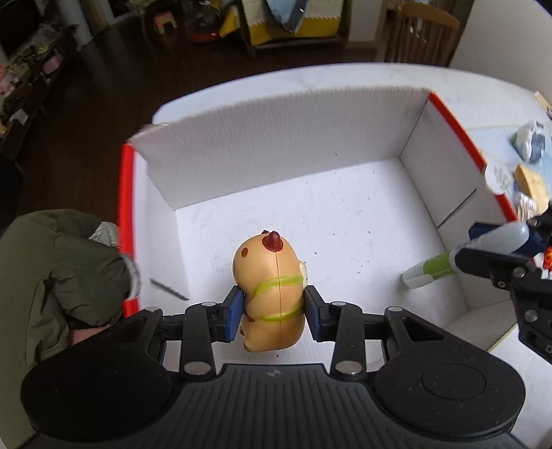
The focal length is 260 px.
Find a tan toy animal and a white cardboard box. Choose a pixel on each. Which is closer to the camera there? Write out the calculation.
Tan toy animal: at (271, 290), depth ≈ 13.7 cm
White cardboard box: at (276, 137), depth ≈ 21.7 cm
Comparison: 13.7 < 21.7
Closer: tan toy animal
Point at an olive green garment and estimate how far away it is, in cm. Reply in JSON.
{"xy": [58, 269], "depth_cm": 31.1}
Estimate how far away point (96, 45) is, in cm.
220.2
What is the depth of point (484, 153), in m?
0.303
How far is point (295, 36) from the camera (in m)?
1.421
